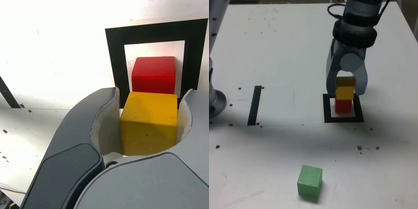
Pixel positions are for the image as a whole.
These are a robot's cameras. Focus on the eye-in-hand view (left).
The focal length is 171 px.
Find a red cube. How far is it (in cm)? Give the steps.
Location: (154, 75)
Opposite edges: (131, 75), (176, 75)
Size in pixels = 176 - 131 = 45 px
True size ≈ 4.0 cm
Depth = focal length · true size / size in pixels = 171 · 4.0 / 45 = 15.2 cm
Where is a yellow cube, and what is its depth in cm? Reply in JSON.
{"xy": [149, 122], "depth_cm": 11.1}
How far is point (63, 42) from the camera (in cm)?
19.4
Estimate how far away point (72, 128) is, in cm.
8.4
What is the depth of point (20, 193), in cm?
55.2
